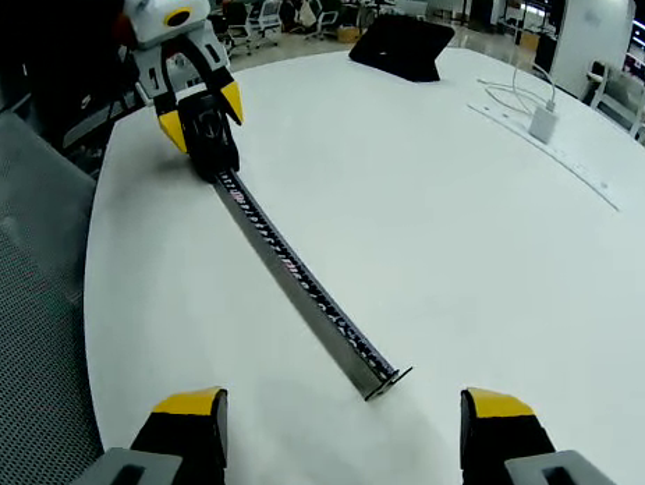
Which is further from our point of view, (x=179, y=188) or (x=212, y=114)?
(x=179, y=188)

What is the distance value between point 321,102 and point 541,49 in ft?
19.750

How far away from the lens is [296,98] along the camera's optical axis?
1.428ft

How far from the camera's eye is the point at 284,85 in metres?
0.483

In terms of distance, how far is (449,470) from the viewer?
0.376 feet

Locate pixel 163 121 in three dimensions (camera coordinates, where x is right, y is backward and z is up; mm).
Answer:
(-159, -247, 121)

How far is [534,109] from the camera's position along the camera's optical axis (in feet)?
1.464

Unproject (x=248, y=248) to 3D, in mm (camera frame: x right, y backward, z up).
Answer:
(-58, -227, -5)

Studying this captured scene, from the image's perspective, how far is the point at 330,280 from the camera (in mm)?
204

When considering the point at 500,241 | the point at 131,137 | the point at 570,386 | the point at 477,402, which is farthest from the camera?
the point at 131,137

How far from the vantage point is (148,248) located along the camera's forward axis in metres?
0.233

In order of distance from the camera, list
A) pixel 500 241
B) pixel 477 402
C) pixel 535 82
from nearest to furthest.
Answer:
pixel 477 402 → pixel 500 241 → pixel 535 82

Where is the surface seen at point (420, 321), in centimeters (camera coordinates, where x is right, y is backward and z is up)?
(6.3, -17.9, -5.1)

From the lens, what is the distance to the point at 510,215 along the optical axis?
0.790ft

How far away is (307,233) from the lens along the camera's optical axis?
0.235 m

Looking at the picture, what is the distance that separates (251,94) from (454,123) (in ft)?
1.122

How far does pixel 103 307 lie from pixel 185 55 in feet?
0.862

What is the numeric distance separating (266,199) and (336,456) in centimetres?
21.3

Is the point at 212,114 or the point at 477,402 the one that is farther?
the point at 212,114

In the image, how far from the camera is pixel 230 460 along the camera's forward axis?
126mm

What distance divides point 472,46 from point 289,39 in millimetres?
3196

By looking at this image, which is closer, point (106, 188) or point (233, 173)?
point (233, 173)

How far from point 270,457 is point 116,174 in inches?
15.46
